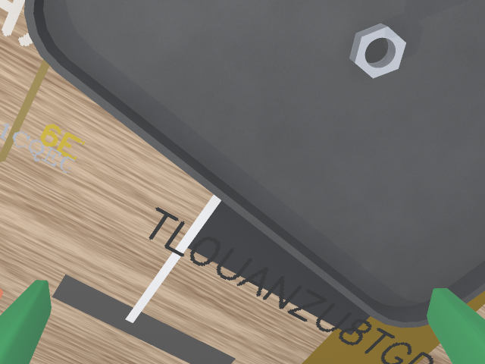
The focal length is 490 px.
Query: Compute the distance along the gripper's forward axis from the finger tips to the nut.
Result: 4.5 inches.
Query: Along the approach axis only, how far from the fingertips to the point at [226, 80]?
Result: 4.9 inches.
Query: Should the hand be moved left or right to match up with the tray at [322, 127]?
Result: Right.
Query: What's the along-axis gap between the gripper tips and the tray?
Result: 4.9 inches.
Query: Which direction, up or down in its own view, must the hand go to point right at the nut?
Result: Up.
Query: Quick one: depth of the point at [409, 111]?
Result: 9.1 inches.
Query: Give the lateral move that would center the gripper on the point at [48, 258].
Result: 3.9 inches to the left.
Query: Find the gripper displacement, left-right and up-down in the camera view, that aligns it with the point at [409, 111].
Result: 3.4 inches to the right, 0.7 inches up.
